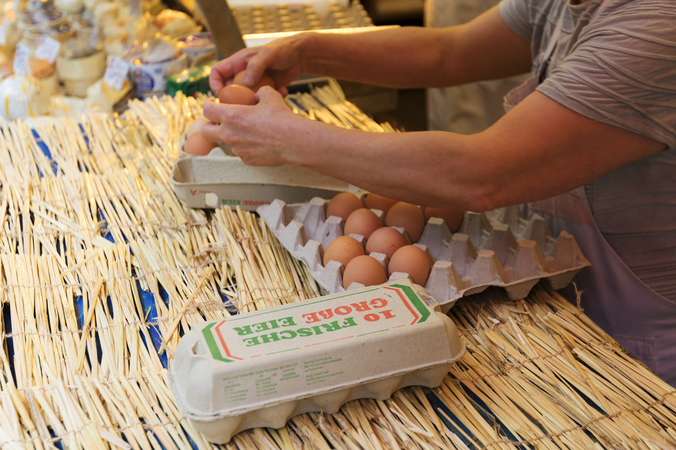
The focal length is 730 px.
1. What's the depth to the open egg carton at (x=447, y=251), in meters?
0.81
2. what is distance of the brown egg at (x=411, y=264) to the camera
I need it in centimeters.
75
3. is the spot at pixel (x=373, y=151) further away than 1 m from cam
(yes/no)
No.
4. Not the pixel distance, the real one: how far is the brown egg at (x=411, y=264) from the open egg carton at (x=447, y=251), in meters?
0.08
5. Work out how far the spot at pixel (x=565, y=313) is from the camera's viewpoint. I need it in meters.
0.76
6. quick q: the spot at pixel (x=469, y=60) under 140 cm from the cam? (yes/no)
Yes.
